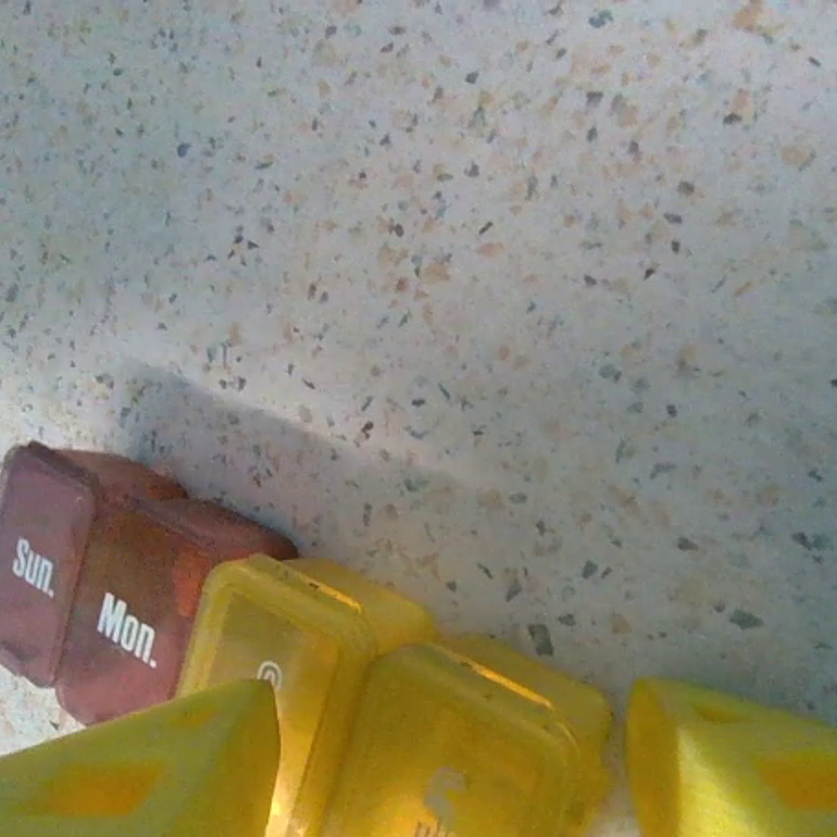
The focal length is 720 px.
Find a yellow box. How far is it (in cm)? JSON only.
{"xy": [470, 779], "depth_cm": 8.3}
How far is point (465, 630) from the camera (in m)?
0.111
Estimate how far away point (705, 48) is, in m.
0.099
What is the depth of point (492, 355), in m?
0.112
